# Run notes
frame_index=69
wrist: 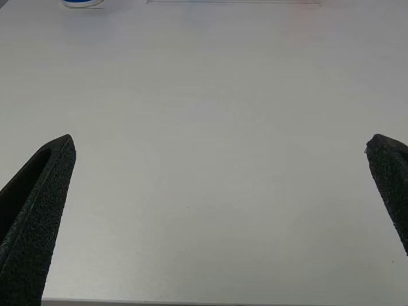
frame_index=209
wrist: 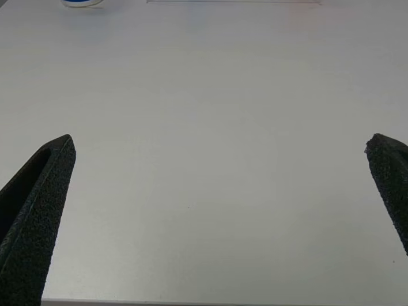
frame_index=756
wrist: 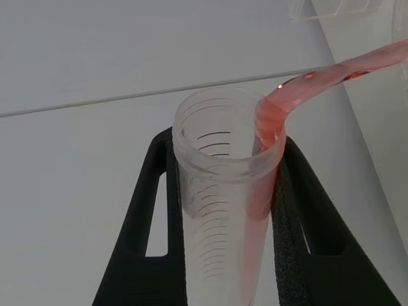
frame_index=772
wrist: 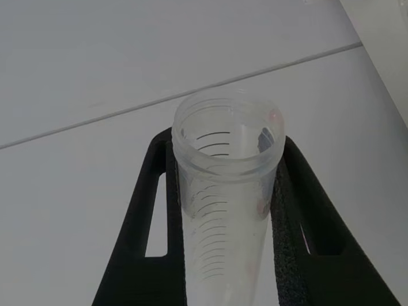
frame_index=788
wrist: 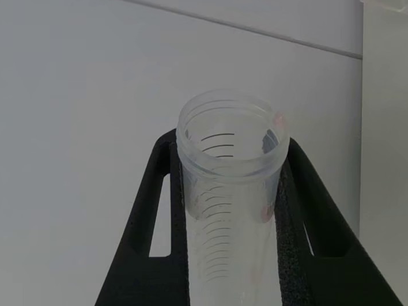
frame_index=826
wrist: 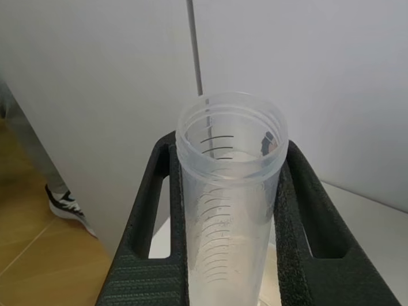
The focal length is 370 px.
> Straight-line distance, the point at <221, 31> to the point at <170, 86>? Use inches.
4.2 inches
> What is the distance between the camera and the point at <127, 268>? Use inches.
3.0 inches
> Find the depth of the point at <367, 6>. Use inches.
9.5 inches
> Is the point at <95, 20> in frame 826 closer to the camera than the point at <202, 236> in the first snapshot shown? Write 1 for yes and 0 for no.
0
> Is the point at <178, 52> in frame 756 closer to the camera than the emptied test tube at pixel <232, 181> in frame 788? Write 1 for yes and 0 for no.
0
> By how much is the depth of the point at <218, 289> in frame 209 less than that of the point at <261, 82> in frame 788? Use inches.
6.8 inches
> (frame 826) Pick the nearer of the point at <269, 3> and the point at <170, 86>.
the point at <269, 3>
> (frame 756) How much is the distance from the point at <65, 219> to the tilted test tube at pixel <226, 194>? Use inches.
11.4 inches
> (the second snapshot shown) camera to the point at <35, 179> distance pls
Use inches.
3.8 inches
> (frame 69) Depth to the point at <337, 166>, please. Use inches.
11.5 inches
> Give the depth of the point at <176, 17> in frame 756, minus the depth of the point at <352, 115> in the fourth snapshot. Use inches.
3.2 inches
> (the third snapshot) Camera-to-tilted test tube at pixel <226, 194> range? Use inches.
4.3 inches
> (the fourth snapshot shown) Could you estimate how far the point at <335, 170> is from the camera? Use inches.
14.2 inches
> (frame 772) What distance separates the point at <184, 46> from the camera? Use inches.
17.4 inches
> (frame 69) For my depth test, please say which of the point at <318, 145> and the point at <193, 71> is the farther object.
the point at <193, 71>
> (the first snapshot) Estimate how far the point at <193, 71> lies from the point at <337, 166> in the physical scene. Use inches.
7.1 inches
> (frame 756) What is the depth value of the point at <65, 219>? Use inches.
14.0 inches
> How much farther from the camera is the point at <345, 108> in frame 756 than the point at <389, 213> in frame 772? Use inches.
2.6 inches
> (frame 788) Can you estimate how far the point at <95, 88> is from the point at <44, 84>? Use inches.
1.8 inches
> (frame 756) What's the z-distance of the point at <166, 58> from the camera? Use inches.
17.0 inches
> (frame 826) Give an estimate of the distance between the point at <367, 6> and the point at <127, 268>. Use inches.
9.3 inches
